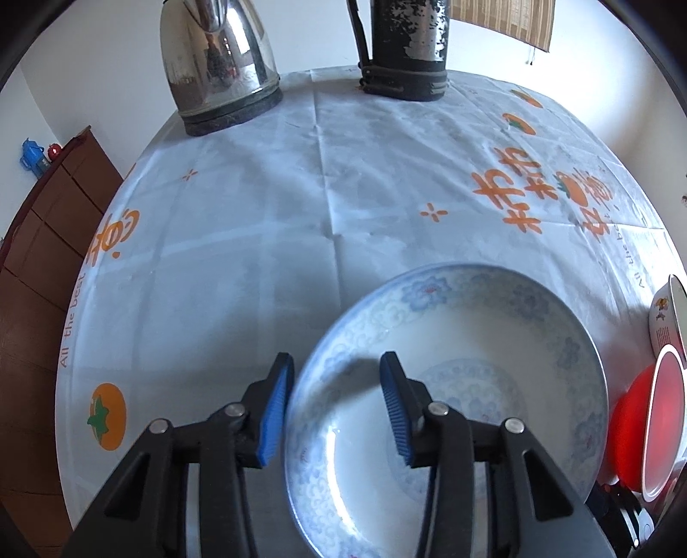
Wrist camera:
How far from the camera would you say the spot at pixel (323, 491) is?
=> around 9.2 cm
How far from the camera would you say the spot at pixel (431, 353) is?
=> around 12.6 cm
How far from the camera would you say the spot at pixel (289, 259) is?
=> around 17.0 cm
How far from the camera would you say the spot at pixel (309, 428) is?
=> around 10.2 cm
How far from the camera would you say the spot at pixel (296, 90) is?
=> around 31.9 cm
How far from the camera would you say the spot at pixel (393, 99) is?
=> around 27.9 cm
